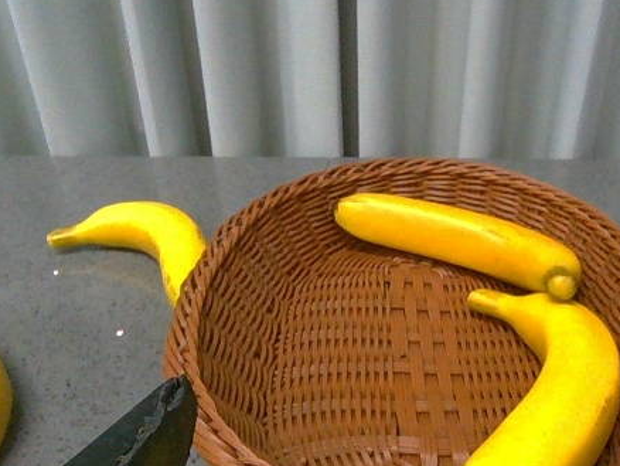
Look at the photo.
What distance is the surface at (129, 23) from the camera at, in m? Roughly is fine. 0.62 m
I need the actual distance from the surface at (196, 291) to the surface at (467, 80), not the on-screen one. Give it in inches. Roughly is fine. 17 in
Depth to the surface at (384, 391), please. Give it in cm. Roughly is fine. 29 cm
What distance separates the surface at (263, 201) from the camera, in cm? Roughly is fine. 39 cm
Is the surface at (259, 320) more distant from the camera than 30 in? No
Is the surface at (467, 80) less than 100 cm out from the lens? Yes
